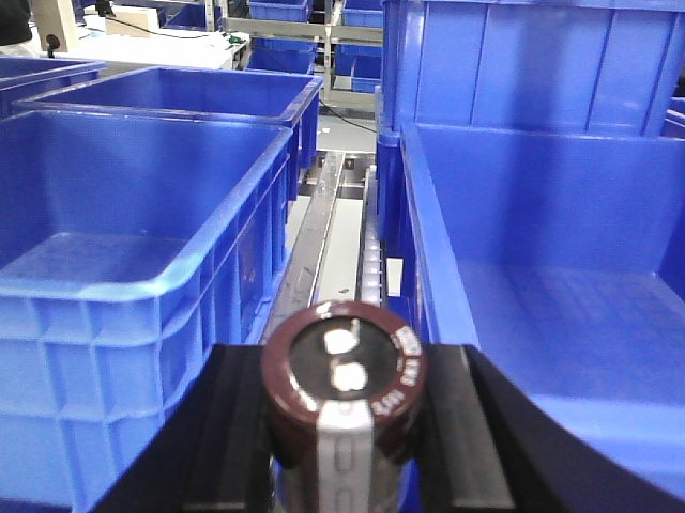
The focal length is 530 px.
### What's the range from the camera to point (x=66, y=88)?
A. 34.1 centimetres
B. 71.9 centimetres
B. 71.9 centimetres

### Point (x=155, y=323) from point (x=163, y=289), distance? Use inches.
0.8 inches.

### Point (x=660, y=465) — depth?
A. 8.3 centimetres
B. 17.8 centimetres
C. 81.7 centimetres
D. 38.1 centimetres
B. 17.8 centimetres

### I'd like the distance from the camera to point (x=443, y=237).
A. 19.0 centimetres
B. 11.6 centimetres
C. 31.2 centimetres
C. 31.2 centimetres

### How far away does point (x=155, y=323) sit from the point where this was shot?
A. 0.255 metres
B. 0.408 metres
A. 0.255 metres

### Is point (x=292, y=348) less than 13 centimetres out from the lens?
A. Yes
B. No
A. Yes

